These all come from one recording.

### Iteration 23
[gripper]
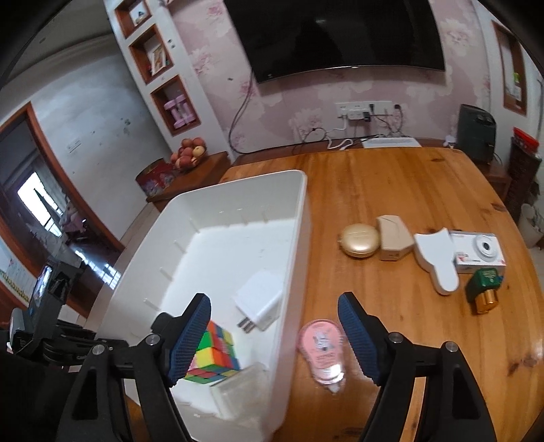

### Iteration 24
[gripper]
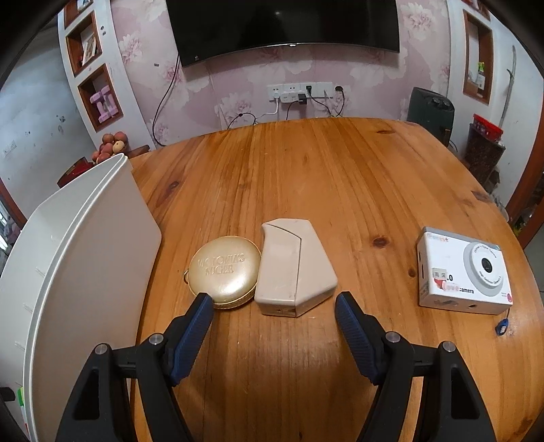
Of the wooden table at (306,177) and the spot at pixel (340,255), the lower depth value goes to the spot at pixel (340,255).
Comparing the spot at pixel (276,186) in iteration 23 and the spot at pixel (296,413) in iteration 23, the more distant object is the spot at pixel (276,186) in iteration 23.
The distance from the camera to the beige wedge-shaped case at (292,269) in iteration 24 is 0.12m.
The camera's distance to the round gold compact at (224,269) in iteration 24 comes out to 0.13m.
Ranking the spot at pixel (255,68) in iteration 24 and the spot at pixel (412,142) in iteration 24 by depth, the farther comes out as the spot at pixel (255,68) in iteration 24.
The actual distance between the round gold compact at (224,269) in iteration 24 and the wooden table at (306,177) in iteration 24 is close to 0.13m.
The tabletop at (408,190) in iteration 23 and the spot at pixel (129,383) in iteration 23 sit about 0.53m from each other.
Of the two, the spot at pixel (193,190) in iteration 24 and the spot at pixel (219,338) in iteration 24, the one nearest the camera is the spot at pixel (219,338) in iteration 24.
